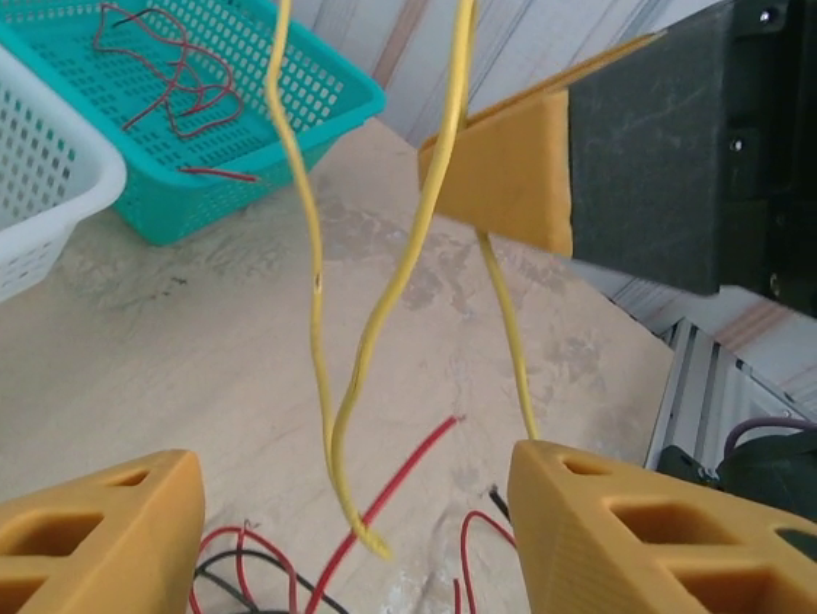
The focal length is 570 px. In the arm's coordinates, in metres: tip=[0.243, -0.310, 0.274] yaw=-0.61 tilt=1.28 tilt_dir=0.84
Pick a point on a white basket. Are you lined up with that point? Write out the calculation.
White basket: at (5, 163)
Where the gripper would land if it went straight down: below the image
Error right in the image ≈ -0.170 m
Error up in the image ≈ 0.271 m
Image right, in the arm's axes = (cos(yaw), sin(yaw)) = (cos(-0.61), sin(-0.61)) = (0.820, -0.573)
Image up, in the arm's axes = (-sin(yaw), cos(yaw)) = (0.573, 0.820)
Move = error right * image right + error up * image up = -0.170 * (0.820, -0.573) + 0.271 * (0.573, 0.820) = (0.016, 0.320) m
New position = tip + move = (0.243, -0.310) + (0.016, 0.320) = (0.259, 0.010) m
Length of the move = sqrt(0.016^2 + 0.320^2) = 0.320 m
Lined up (within 0.02 m)? 0.320 >= 0.02, so no
